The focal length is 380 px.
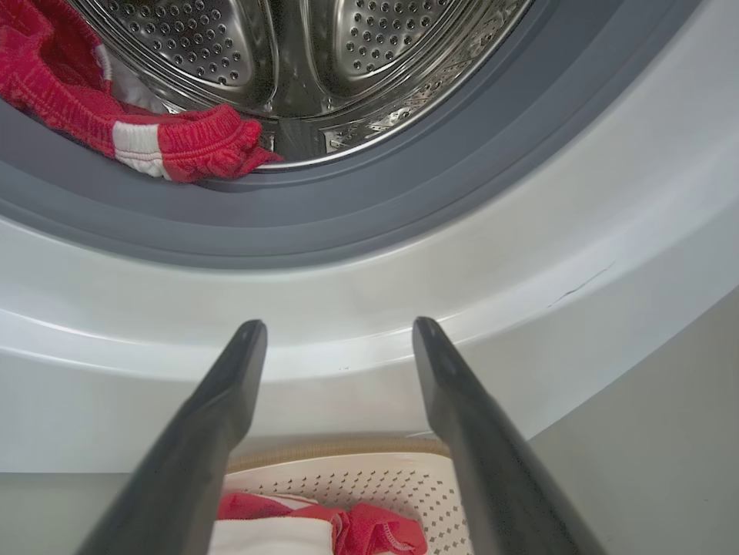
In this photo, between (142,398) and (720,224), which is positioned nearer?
(720,224)

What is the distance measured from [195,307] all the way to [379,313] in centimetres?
10.5

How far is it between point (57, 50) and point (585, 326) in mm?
348

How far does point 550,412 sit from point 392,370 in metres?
0.174

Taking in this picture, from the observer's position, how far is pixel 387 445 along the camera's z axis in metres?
0.324

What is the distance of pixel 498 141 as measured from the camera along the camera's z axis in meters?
0.155

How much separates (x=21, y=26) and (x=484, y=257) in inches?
10.88

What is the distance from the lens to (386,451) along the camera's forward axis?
0.321 m

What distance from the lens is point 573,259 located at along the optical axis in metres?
0.199

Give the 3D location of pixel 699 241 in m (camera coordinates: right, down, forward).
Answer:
(0.155, -0.017, 0.183)

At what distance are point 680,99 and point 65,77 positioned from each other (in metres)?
0.298

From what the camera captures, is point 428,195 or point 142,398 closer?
point 428,195

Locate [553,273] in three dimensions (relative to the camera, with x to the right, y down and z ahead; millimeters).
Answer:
(97, -2, 205)

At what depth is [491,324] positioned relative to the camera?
22.4 cm

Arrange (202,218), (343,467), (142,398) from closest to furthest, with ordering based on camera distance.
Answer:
(202,218) → (142,398) → (343,467)

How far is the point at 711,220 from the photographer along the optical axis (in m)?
0.173

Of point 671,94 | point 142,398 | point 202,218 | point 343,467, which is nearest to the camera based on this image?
point 671,94

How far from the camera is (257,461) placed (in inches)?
11.77

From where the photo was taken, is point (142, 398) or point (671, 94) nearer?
point (671, 94)

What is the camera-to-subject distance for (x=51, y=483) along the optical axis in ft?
1.111

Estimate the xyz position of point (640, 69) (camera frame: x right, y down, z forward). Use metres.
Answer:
(0.095, -0.073, 0.133)

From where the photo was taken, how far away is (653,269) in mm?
195

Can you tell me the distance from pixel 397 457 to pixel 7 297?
0.295m
